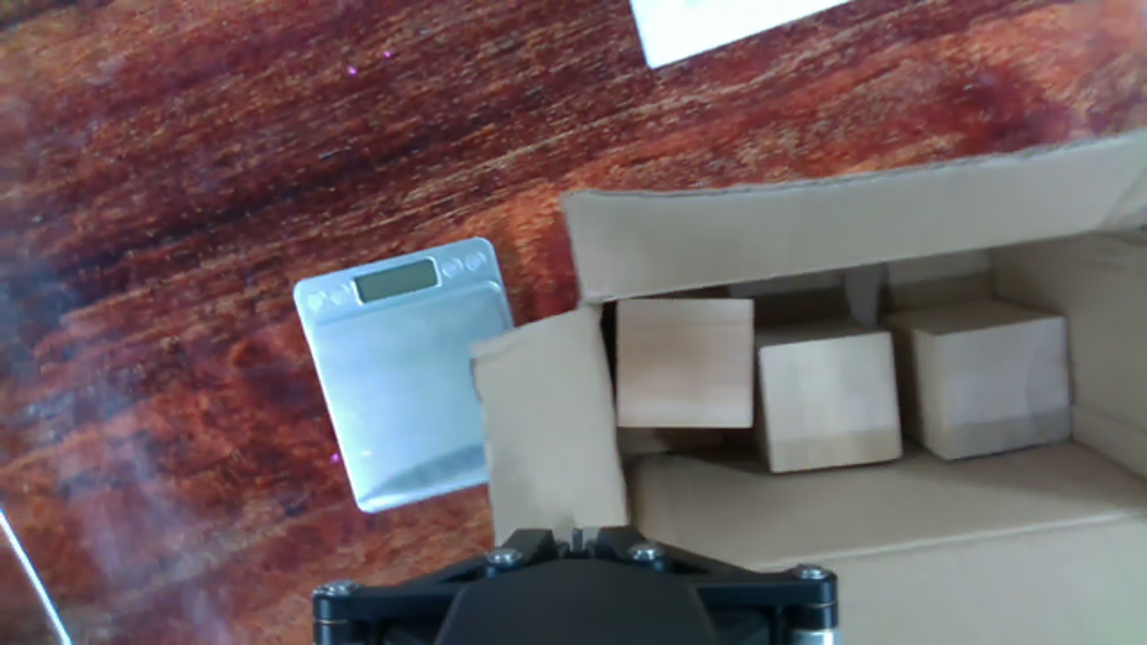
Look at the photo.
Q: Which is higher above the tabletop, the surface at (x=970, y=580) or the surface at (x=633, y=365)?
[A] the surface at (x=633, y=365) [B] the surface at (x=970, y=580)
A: [B]
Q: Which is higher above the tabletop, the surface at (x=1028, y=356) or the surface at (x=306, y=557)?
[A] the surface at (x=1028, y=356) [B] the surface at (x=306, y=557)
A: [A]
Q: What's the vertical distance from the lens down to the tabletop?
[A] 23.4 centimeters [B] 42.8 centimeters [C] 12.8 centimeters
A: [B]
